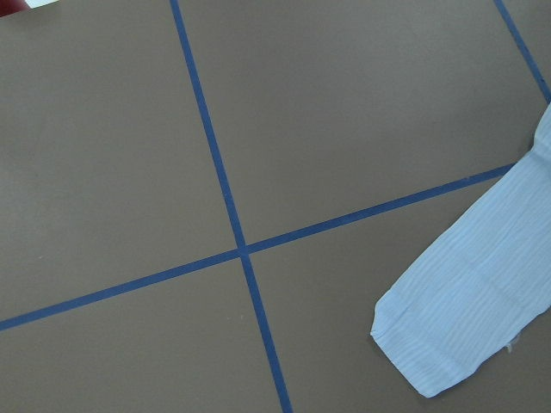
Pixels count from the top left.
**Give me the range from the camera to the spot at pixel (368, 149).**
47.1 centimetres

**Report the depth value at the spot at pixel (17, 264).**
45.0 centimetres

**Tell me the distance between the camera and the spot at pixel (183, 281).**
44.0 centimetres

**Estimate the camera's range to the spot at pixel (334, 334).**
42.2 centimetres

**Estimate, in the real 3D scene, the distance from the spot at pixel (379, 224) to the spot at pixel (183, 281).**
22.6 centimetres

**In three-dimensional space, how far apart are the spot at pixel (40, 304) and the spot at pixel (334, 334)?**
32.2 centimetres

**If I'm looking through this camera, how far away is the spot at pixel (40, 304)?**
43.9 centimetres

